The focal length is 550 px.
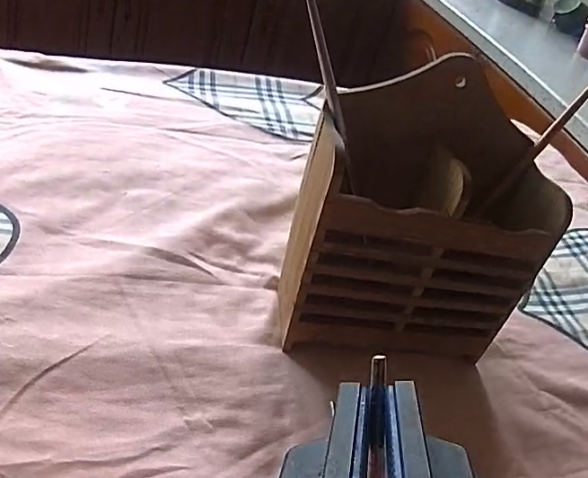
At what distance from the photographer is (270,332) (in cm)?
35.2

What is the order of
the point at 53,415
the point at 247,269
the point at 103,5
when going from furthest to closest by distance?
the point at 103,5
the point at 247,269
the point at 53,415

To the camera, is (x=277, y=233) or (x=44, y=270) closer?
(x=44, y=270)

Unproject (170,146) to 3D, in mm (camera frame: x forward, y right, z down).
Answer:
(488, -113, -82)

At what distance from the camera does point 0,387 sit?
0.871 ft

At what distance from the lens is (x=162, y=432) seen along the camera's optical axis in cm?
27.5

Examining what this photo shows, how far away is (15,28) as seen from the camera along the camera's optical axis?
122.5 centimetres

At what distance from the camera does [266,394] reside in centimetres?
31.2

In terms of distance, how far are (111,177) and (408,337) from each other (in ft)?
0.866

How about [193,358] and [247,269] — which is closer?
[193,358]

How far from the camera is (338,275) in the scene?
1.014ft

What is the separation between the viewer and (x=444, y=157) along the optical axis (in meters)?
0.306

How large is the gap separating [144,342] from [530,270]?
236 mm

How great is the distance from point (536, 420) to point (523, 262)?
0.377 ft

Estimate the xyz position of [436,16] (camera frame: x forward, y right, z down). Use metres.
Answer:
(1.166, 0.313, -0.511)

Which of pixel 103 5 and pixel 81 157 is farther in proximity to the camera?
pixel 103 5

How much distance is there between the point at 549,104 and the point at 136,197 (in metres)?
0.660

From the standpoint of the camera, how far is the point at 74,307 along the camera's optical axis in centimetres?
32.2

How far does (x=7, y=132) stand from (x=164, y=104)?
0.546ft

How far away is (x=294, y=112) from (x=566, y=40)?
3.293 ft

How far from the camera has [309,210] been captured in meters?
0.308

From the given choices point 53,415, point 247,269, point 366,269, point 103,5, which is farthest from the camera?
point 103,5

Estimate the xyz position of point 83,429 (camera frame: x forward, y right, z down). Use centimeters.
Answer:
(26.3, -11.2, 9.7)
